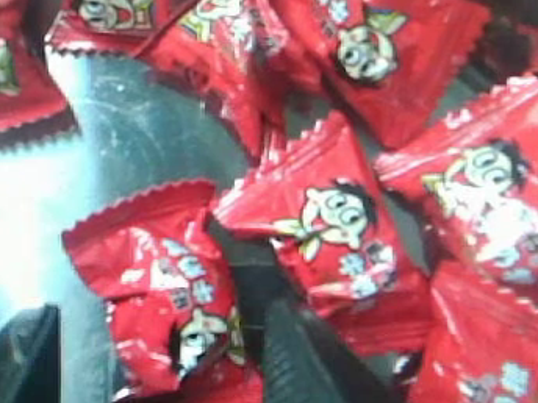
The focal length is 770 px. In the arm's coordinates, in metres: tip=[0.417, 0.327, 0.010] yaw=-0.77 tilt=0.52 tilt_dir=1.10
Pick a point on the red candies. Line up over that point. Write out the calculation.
Red candies: pixel (169, 314)
Spot straight below the gripper: (172, 351)
Error right in the picture ≈ 0.000 m
Error up in the picture ≈ 0.006 m
Picture right, in the arm's axes = (cos(yaw), sin(yaw)) = (cos(-0.77), sin(-0.77)) = (0.718, -0.696)
Picture up, in the arm's axes = (-sin(yaw), cos(yaw)) = (0.696, 0.718)
Move = error right * picture right + error up * picture up = 0.000 * (0.718, -0.696) + 0.006 * (0.696, 0.718) = (0.004, 0.004) m
Goal = tip + move = (0.417, 0.327) + (0.004, 0.004) = (0.421, 0.331) m
Distance to move = sqrt(0.004^2 + 0.004^2) = 0.006 m
Lined up to begin with (within 0.02 m)? 0.006 < 0.02, so yes
